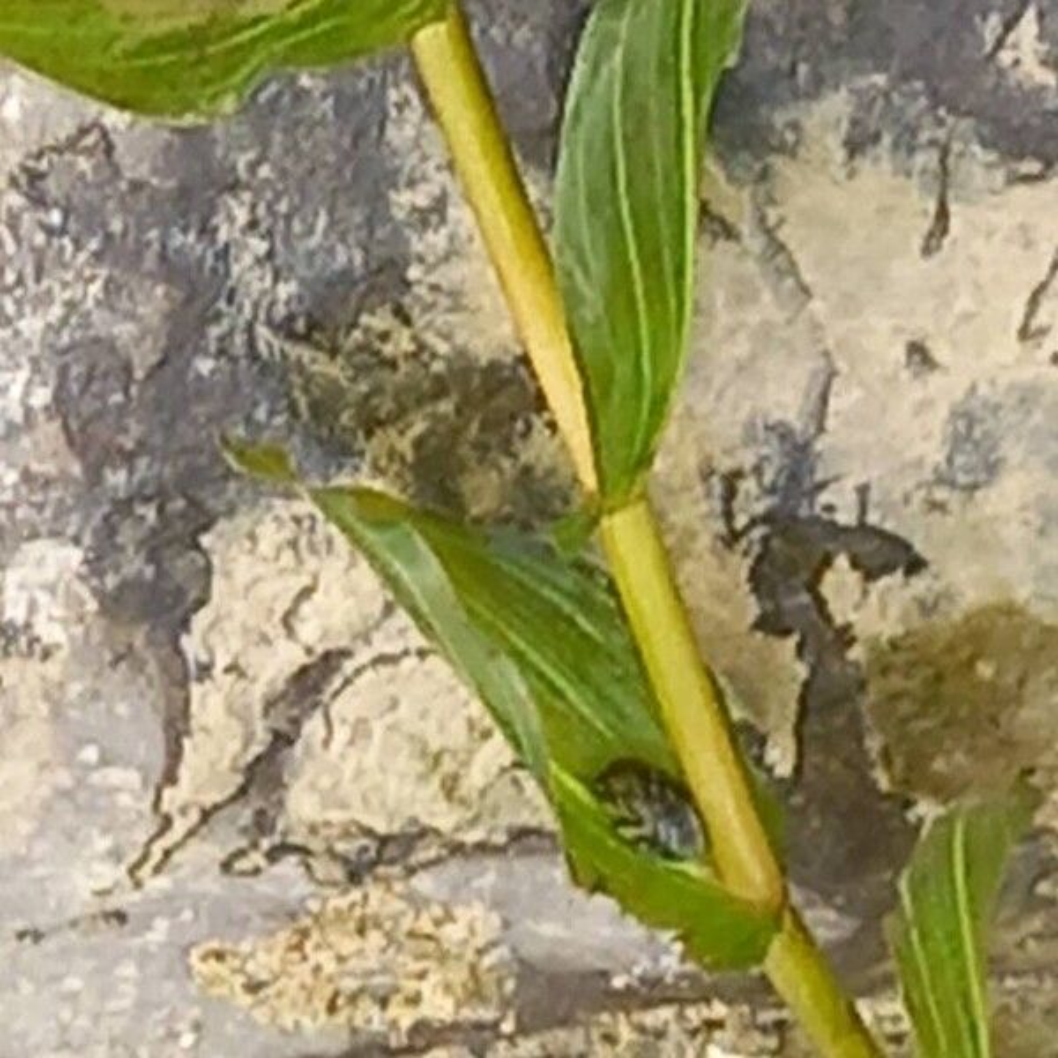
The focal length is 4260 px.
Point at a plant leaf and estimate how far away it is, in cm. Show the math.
Location: (551, 697)
Opposite edges: (364, 489), (745, 965)
Apparent size = sqrt((745 - 364)**2 + (965 - 489)**2) = 610 px
Physical size ~ 3.4 cm
Depth = focal length * physical size / apparent size = 4260 * 3.4 / 610 = 23.7 cm
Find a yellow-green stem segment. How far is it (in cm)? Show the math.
Location: (692, 704)
Opposite edges: (618, 510), (769, 908)
Apparent size = sqrt((769 - 618)**2 + (908 - 510)**2) = 426 px
Physical size ~ 2.3 cm
Depth = focal length * physical size / apparent size = 4260 * 2.3 / 426 = 23.0 cm
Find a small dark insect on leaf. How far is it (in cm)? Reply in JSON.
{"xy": [651, 810], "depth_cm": 23.9}
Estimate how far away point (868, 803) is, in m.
0.277
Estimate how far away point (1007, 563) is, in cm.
26.7
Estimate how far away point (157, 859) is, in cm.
27.2
